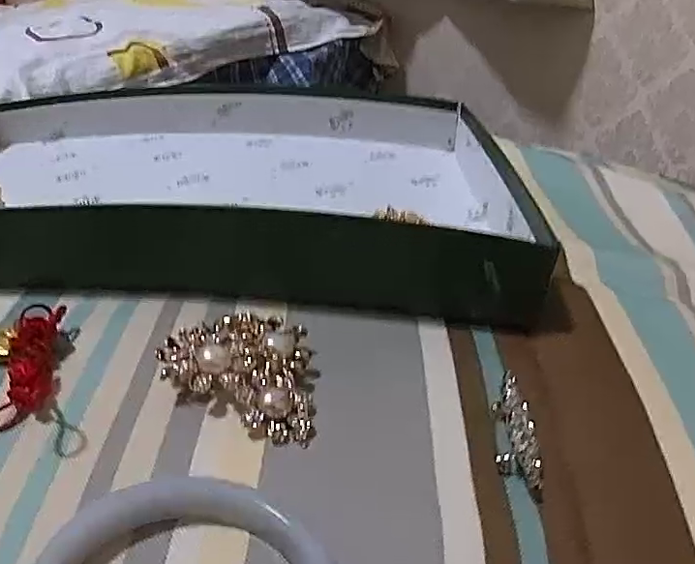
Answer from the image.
Compared with point (x=143, y=225), is point (x=91, y=379) farther from the camera? Reply YES or NO.
Answer: NO.
At what distance from the camera does point (x=364, y=452) appear? [cm]
Answer: 15.3 centimeters.
Between point (x=500, y=285) and point (x=143, y=225), what's the distance? [cm]
Answer: 12.3 centimeters.
